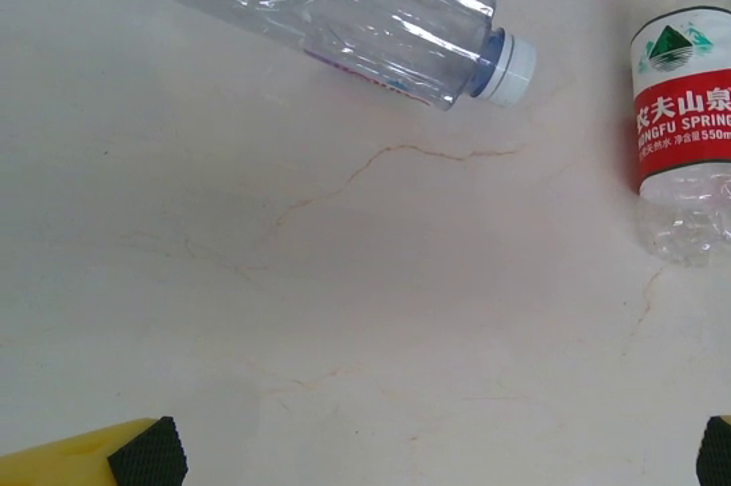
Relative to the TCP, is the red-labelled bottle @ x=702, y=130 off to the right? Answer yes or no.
Yes.

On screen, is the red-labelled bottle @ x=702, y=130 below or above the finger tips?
Above.

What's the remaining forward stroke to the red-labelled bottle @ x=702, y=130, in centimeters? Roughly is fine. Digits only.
19

